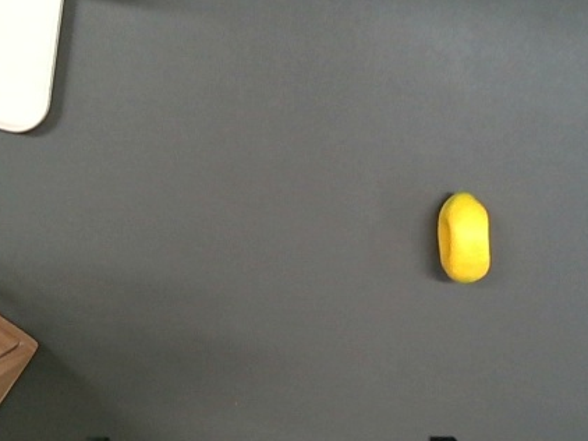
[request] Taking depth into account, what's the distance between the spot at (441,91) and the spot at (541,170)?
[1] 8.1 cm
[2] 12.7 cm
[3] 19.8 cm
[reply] 2
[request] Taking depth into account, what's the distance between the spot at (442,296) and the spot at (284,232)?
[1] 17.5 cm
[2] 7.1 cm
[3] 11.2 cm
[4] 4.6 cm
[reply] 1
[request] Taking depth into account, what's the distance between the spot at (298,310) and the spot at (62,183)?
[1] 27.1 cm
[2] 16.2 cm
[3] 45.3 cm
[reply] 1
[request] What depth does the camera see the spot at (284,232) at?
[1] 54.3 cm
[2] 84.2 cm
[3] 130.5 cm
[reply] 1
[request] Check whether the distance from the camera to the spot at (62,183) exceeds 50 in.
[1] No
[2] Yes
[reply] 1
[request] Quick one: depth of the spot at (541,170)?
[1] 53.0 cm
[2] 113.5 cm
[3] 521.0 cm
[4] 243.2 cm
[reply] 1
